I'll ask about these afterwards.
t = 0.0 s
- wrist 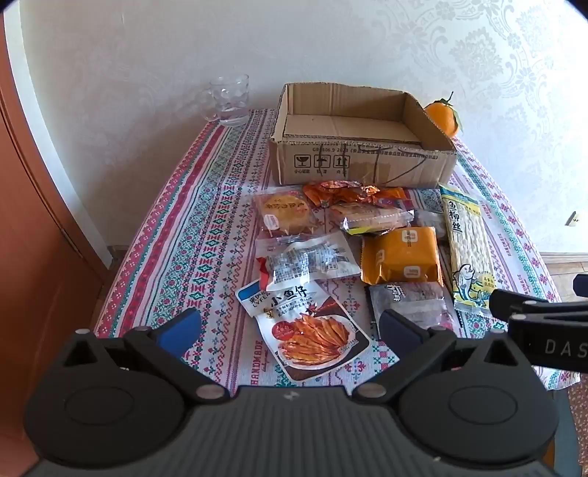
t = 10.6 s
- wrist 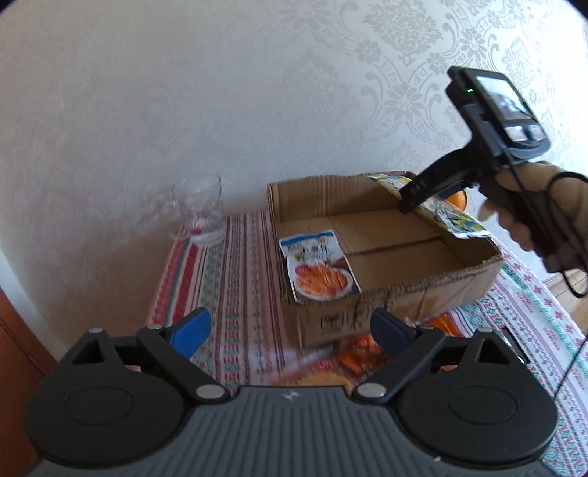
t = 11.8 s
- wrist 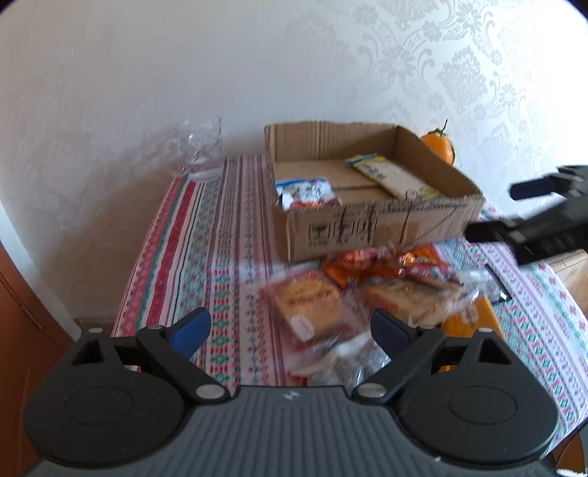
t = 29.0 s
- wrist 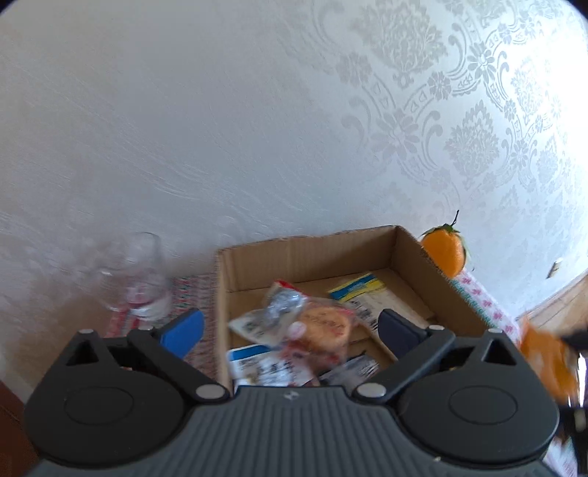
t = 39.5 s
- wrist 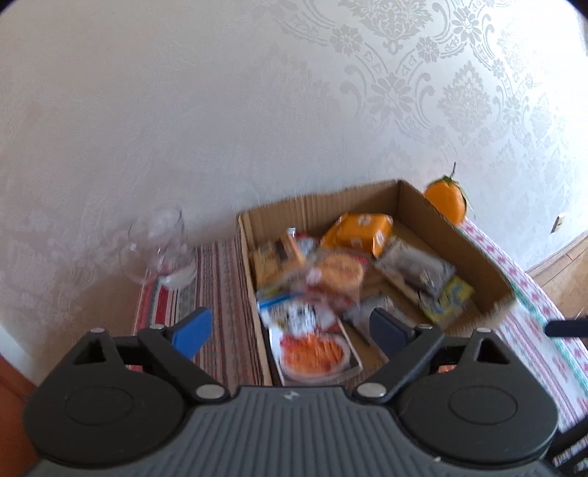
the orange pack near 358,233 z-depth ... 33.7 centimetres
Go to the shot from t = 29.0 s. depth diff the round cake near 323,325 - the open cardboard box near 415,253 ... -6.1 centimetres
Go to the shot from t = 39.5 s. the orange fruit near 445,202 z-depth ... 37.6 centimetres
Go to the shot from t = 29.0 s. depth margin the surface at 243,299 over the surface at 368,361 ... 10.5 centimetres
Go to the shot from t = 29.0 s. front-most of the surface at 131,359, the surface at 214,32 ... the surface at 131,359
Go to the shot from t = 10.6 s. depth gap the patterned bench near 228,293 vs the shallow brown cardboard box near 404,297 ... 10.1 centimetres
